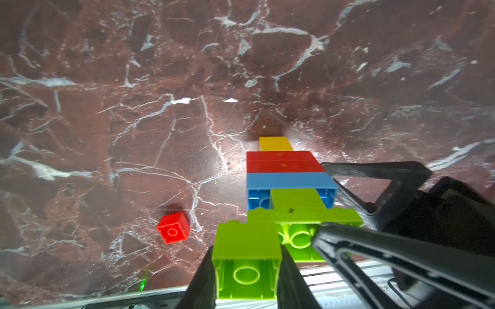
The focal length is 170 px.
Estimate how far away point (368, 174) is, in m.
0.149
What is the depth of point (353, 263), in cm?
9.5
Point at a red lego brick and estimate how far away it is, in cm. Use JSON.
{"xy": [174, 229], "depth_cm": 23.7}
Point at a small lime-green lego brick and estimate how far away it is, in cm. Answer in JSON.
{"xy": [246, 258], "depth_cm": 7.8}
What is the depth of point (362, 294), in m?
0.092
